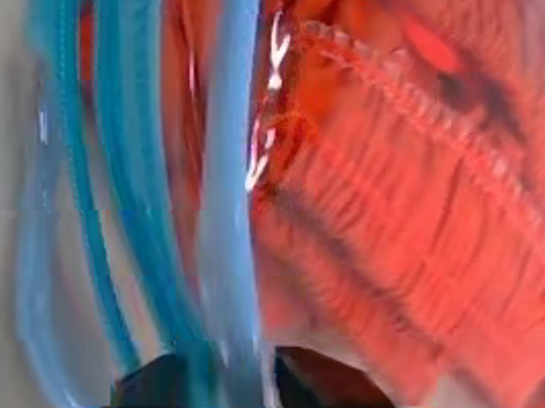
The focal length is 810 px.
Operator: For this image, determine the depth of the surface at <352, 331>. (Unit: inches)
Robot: 5.4 in.
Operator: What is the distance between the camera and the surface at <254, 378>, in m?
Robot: 0.092 m.
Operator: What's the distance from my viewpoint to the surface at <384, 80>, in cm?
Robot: 13.1 cm.
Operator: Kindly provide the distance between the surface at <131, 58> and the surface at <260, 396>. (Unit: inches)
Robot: 1.7 in.
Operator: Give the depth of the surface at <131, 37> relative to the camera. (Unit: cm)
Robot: 9.9 cm.
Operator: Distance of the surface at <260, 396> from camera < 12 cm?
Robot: Yes.
